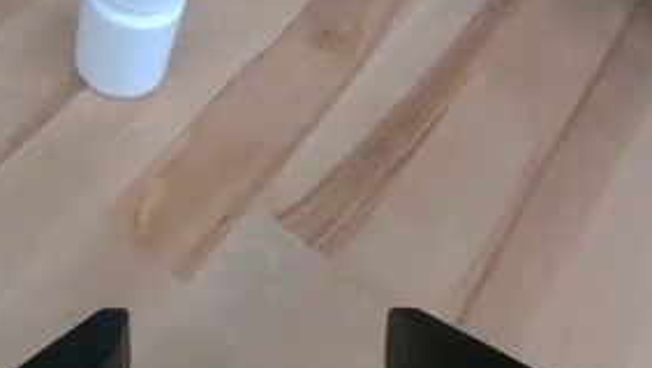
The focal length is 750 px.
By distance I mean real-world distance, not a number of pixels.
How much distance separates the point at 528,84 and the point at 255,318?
0.204 metres

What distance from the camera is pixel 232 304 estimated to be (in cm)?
29.6

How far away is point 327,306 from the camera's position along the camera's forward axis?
12.24 inches

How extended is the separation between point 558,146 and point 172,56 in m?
0.198

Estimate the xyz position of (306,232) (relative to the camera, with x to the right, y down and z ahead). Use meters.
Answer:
(-0.010, 0.021, 0.324)

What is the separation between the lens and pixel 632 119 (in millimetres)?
430

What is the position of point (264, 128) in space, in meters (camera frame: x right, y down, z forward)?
(-0.029, -0.025, 0.341)

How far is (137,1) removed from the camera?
272 millimetres

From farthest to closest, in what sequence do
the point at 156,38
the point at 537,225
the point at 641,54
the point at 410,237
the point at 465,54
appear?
the point at 641,54 → the point at 465,54 → the point at 537,225 → the point at 410,237 → the point at 156,38

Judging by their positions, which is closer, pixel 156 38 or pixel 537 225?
pixel 156 38

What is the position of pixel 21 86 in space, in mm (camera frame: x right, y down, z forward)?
(-129, -42, 306)

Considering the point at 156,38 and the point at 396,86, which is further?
the point at 396,86

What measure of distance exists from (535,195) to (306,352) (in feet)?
0.482

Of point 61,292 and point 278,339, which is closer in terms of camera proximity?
point 61,292

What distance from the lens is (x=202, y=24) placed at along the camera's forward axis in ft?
1.168

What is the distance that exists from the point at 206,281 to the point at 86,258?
4.8 centimetres

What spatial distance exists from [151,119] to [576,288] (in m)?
0.207

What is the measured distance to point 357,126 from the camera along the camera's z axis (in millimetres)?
361

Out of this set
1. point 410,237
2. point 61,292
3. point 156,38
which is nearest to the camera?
point 61,292

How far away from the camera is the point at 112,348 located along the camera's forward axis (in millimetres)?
87

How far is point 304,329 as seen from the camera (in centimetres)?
30.2

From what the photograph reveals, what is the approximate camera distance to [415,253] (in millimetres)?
339

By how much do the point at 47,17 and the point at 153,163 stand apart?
8.5 centimetres
